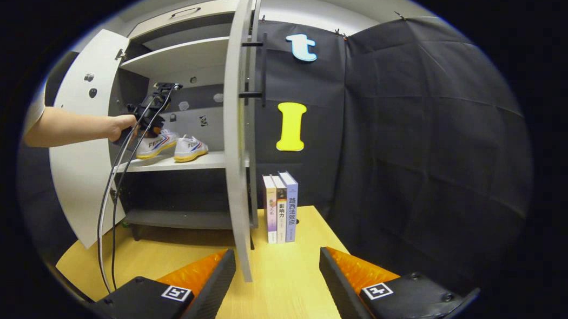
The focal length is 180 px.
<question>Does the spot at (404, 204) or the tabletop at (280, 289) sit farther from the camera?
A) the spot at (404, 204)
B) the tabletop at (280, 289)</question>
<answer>A) the spot at (404, 204)</answer>
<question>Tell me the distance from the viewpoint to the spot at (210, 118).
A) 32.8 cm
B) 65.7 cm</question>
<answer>B) 65.7 cm</answer>
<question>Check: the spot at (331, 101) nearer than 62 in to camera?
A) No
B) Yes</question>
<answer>B) Yes</answer>
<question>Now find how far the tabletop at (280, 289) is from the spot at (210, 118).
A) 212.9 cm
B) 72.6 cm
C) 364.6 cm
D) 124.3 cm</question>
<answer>B) 72.6 cm</answer>
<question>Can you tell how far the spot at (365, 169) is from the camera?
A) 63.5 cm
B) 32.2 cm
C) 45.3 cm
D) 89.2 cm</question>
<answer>D) 89.2 cm</answer>
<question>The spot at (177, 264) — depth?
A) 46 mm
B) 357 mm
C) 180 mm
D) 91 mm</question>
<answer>B) 357 mm</answer>
